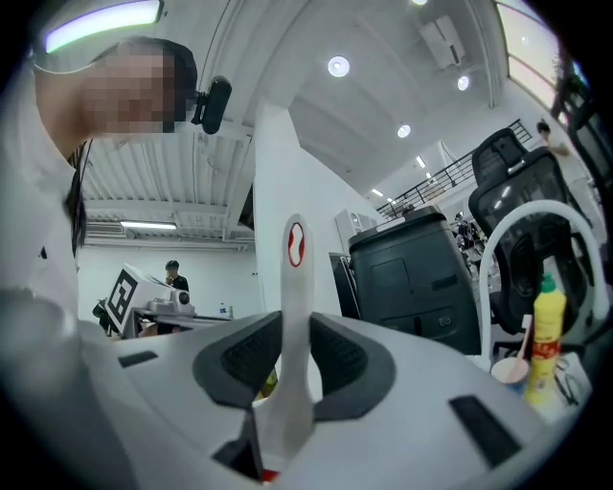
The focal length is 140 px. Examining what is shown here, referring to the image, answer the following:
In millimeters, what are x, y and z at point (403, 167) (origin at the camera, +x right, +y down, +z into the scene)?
(4151, -3103, 4764)

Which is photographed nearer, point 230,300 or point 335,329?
point 335,329

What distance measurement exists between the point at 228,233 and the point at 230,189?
133.2cm

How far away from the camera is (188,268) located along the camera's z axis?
3.017 m

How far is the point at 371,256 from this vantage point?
0.652 metres

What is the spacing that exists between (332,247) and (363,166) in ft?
16.653

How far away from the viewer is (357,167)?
5341 mm

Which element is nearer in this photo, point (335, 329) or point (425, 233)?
point (335, 329)

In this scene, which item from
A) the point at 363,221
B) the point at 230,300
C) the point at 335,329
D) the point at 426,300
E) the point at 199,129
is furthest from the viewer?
the point at 230,300

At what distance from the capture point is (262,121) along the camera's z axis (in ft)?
2.873

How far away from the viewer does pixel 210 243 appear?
11.170 feet

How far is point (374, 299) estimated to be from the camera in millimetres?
609

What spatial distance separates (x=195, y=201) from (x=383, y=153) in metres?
6.260

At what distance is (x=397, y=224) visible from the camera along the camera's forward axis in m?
0.541

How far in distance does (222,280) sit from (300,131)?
4.809 m

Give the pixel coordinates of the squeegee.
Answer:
[293,278]

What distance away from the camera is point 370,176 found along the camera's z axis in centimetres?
553.1

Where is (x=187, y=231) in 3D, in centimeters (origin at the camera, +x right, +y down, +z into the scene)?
(-279.9, -32.3, 301.4)
